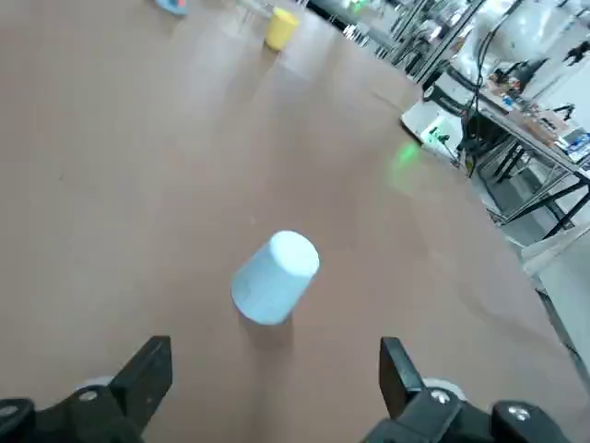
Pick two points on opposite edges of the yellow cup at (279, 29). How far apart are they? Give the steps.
True size ≈ 6.3 cm
Endpoints: (269, 25), (291, 35)
Size in the image = √((291 - 269)² + (35 - 25)²) = 24 px
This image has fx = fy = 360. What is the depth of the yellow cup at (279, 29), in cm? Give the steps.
Depth = focal length × true size / size in the image = 360 × 6.3 / 24 = 94.5 cm
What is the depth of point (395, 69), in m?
1.61
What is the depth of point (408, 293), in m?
0.56
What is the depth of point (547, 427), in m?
0.08
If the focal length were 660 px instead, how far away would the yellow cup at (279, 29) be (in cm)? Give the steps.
Depth = focal length × true size / size in the image = 660 × 6.3 / 24 = 173.2 cm
